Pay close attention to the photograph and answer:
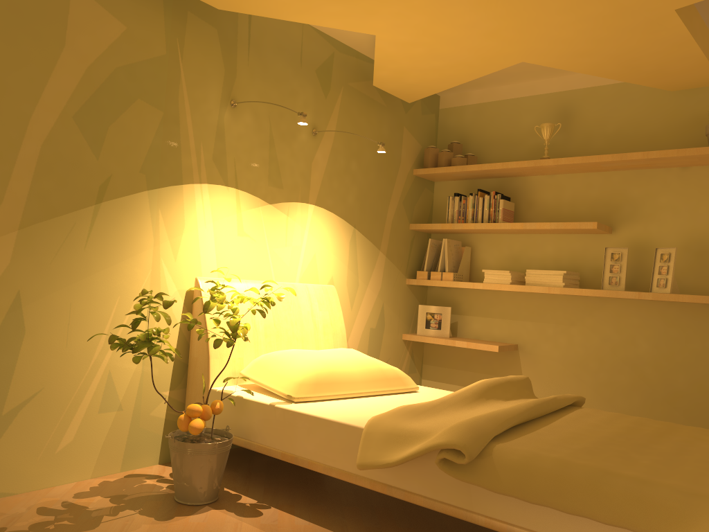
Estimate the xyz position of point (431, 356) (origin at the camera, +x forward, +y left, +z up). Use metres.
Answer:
(4.63, -0.58, -0.68)

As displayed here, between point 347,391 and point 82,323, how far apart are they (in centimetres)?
118

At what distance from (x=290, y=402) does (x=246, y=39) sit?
6.21 feet

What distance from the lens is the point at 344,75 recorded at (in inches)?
151

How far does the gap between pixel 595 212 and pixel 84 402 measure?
10.3 feet

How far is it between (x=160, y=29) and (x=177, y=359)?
154 centimetres

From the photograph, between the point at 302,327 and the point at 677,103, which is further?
the point at 677,103

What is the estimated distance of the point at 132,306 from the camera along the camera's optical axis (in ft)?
9.05

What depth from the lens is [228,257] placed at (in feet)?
10.4

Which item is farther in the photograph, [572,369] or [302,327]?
[572,369]

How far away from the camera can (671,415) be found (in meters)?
3.59

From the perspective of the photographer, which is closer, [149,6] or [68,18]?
[68,18]

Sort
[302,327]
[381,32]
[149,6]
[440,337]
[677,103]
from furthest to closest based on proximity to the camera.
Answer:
[440,337]
[677,103]
[302,327]
[381,32]
[149,6]

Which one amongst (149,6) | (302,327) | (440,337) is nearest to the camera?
(149,6)

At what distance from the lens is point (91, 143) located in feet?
8.47

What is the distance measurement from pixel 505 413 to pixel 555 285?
1826 millimetres

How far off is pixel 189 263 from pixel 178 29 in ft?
3.63

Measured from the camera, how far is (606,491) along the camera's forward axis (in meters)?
1.69

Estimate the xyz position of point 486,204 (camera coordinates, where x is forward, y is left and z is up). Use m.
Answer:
(4.17, -0.90, 0.42)

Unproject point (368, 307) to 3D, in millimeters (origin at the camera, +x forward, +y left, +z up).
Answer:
(4119, -95, -276)

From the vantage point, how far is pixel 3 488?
2.36m

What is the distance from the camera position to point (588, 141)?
4.00 meters

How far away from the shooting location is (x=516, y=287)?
155 inches
